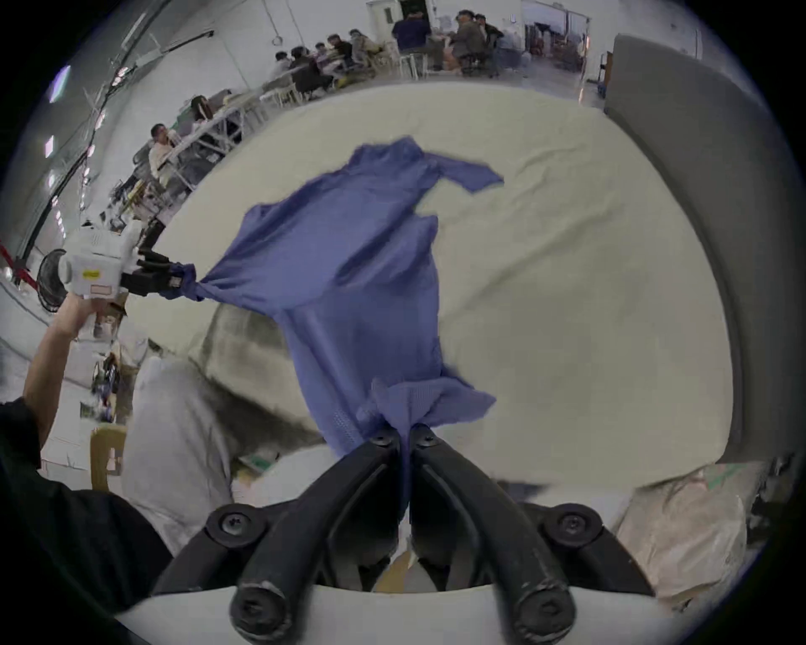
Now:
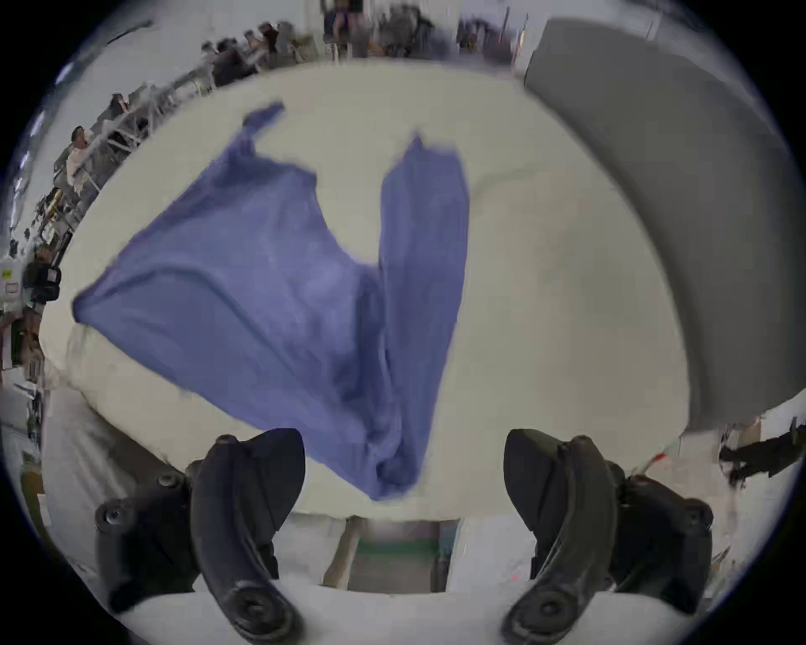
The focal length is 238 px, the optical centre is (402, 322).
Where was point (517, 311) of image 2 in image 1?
[606, 331]
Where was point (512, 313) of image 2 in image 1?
[602, 333]
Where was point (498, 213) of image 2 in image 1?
[596, 245]
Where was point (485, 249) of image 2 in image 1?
[585, 277]
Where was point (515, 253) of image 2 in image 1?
[608, 282]
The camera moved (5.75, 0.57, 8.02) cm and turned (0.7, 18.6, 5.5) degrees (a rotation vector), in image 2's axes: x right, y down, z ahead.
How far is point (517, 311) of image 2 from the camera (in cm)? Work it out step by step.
Same point in image 1: (606, 331)
Lens distortion: too large to triangulate
Depth ≈ 24.3 cm
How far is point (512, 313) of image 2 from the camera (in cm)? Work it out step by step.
Same point in image 1: (602, 333)
Lens distortion: too large to triangulate
Depth ≈ 24.2 cm
